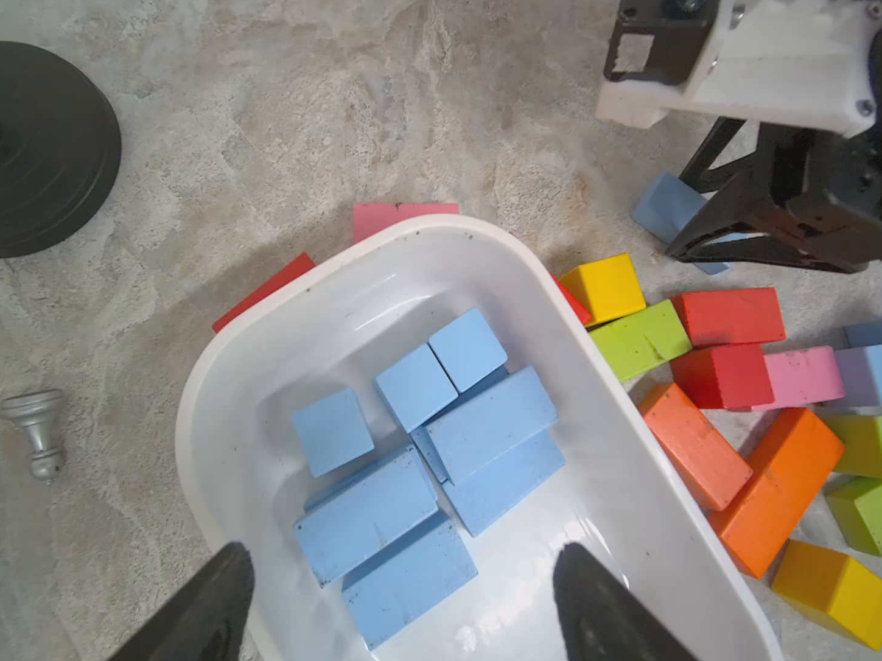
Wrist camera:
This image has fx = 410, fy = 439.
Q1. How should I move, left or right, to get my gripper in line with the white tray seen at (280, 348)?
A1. The answer is left.

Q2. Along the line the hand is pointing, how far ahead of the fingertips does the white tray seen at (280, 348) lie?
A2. 10.2 centimetres or so.

